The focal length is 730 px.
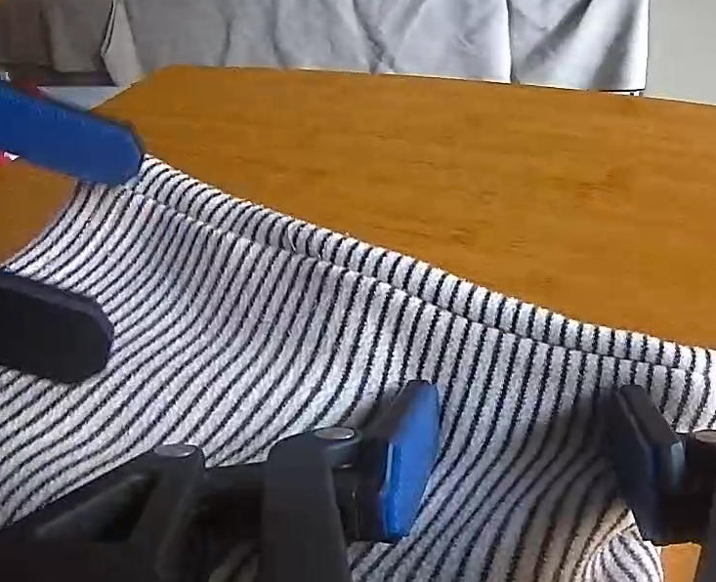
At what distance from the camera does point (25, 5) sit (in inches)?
65.03

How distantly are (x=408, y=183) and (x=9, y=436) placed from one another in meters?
0.23

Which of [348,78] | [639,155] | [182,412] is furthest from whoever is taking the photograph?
[348,78]

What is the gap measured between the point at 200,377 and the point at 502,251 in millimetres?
156

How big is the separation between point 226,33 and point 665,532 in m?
1.36

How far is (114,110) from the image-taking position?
1.663 ft

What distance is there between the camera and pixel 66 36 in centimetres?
158.8

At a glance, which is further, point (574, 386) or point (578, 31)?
point (578, 31)

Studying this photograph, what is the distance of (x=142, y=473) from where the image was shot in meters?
0.09

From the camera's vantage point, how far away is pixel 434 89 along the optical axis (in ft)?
1.42

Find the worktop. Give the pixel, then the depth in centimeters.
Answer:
(709, 205), 28.5 centimeters

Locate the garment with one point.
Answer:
(280, 352)

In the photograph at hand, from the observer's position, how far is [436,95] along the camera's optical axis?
42.6 cm

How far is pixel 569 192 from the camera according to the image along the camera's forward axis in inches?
12.27

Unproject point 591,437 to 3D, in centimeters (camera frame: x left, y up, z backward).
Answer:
(-4.4, -2.9, -13.4)

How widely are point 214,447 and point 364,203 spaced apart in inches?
7.77

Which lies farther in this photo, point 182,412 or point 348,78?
point 348,78

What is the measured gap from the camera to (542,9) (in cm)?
96.6

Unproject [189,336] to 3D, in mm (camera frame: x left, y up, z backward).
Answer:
(41, -11, -174)
